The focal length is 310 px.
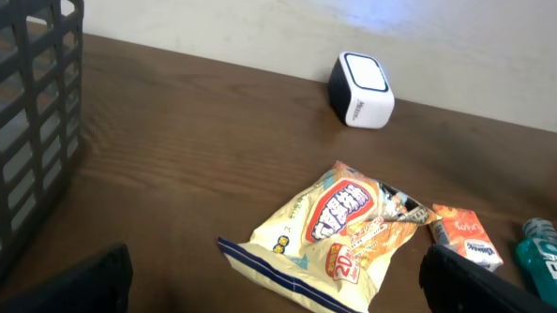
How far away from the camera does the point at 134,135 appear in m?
0.36

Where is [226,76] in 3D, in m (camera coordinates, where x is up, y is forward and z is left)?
(0.142, 0.538, 0.093)

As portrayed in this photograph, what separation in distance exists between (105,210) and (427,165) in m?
0.45

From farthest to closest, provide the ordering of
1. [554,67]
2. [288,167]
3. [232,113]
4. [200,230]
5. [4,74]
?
1. [554,67]
2. [232,113]
3. [288,167]
4. [200,230]
5. [4,74]

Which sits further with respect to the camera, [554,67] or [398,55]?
[554,67]

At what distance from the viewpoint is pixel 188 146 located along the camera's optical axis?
369 millimetres

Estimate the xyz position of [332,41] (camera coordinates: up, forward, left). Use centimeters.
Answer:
(22.0, 58.2, -10.3)

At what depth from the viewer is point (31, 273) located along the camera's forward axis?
21.6 centimetres

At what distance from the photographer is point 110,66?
0.46 meters

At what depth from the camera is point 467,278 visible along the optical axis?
7.4 centimetres

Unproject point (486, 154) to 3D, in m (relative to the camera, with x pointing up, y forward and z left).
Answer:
(0.005, 0.587, -0.399)

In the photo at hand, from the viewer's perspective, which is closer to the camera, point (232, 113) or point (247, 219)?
point (247, 219)

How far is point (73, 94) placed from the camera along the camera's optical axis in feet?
0.74

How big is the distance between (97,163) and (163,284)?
0.503ft

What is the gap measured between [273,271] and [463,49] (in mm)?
629

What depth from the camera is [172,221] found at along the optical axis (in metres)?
0.28

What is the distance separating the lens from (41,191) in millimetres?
215

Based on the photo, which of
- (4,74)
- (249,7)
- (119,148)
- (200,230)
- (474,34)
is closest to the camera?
(4,74)

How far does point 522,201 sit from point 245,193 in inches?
17.81

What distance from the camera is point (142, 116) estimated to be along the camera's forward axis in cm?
38.8

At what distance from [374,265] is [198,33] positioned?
47.9 centimetres

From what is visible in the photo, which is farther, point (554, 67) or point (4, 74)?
point (554, 67)

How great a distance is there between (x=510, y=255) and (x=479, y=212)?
0.227 ft
